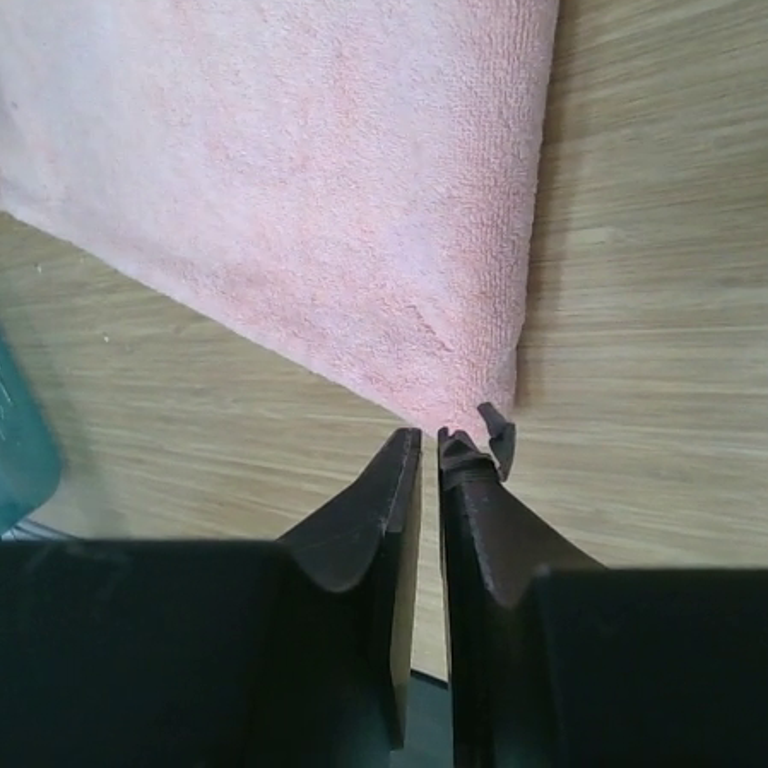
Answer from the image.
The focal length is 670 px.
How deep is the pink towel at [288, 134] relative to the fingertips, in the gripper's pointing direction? About 13.7 centimeters along the axis.
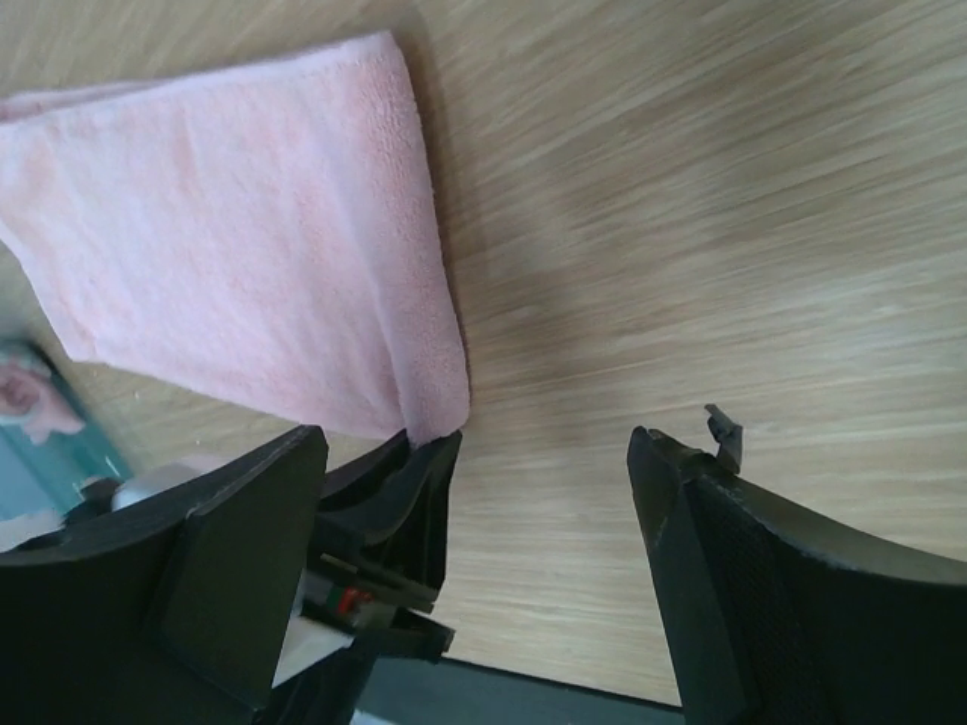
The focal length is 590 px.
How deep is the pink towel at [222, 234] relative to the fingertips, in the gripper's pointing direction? About 16.5 centimeters along the axis.
